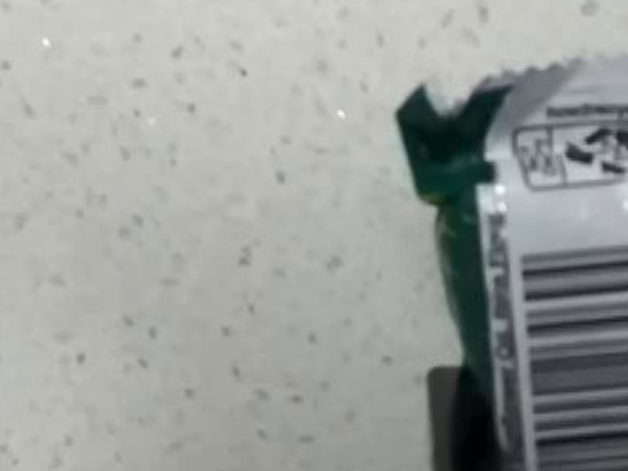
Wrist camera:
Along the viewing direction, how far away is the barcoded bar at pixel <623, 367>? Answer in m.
Roughly 0.143 meters from the viewpoint.

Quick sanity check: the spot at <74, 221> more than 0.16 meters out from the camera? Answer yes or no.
Yes

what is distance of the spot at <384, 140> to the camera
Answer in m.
0.256 meters.

